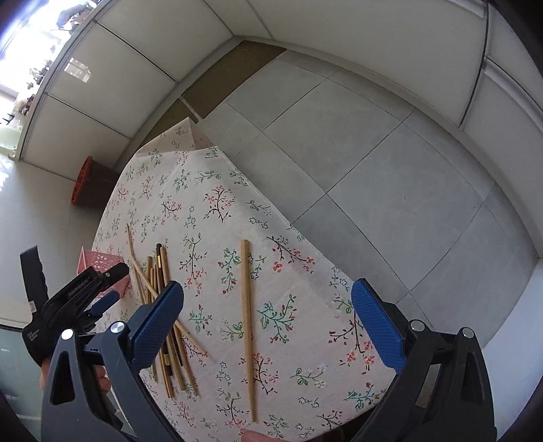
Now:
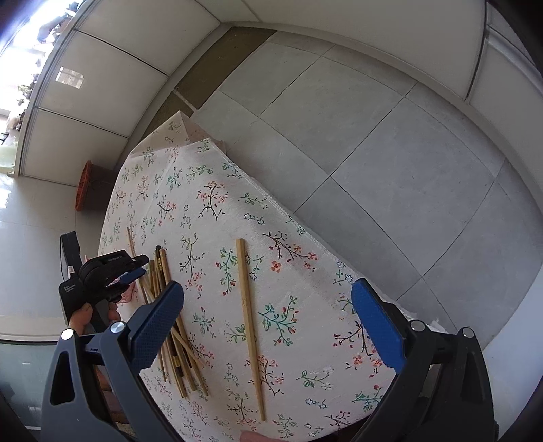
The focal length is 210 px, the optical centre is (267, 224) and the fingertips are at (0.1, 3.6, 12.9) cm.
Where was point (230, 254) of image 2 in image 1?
[233, 254]
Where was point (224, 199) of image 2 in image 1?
[231, 203]
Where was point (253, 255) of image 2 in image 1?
[256, 256]
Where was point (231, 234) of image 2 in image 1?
[236, 235]
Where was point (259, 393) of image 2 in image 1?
[252, 392]
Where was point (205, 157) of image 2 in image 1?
[213, 163]
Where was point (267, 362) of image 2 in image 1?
[262, 360]
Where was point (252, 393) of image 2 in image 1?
[244, 392]
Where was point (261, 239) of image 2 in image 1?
[264, 242]
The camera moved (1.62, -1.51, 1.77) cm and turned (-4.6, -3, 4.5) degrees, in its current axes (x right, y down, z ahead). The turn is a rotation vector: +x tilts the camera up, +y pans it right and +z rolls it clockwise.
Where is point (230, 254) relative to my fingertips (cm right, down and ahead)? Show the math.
In image 1: (233, 254)
Lens distortion: small
Corrected for the turn = (233, 254) rotated by (4.6, 3, -4.5) degrees = (246, 239)
Disparity in x = 246 − 230 = 16 px
Pixels from centre = 246 − 267 = -21 px
Depth = (focal length × move right − pixels from centre × move ahead) / disparity = (210 × 1.62 − (-21) × 1.77) / 16 = (340.2 − (-37.17)) / 16 = 377.37 / 16 = 23.6 cm
Right of the camera = (x − centre x) × depth / focal length = (230 − 267) × 23.6 / 210 = -4.2 cm
Down from the camera = (y − centre y) × depth / focal length = (254 − 224) × 23.6 / 210 = 3.4 cm
From the fingertips = (right, down, depth) − fingertips = (-4.2, 3.4, 23.6) − (0.1, 3.6, 12.9) = (-4.3, -0.2, 10.7) cm
If I closed now, would that point be between the fingertips? no
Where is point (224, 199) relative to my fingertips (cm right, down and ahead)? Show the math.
In image 1: (231, 203)
Lens distortion: small
Corrected for the turn = (231, 203) rotated by (4.6, 3, -4.5) degrees = (240, 189)
Disparity in x = 240 − 224 = 16 px
Pixels from centre = 240 − 267 = -27 px
Depth = (focal length × move right − pixels from centre × move ahead) / disparity = (210 × 1.62 − (-27) × 1.77) / 16 = (340.2 − (-47.79)) / 16 = 387.99 / 16 = 24.2 cm
Right of the camera ≈ -5.1 cm
Down from the camera ≈ -3.0 cm
From the fingertips = (right, down, depth) − fingertips = (-5.1, -3.0, 24.2) − (0.1, 3.6, 12.9) = (-5.2, -6.6, 11.3) cm
If I closed now, would that point be between the fingertips? no
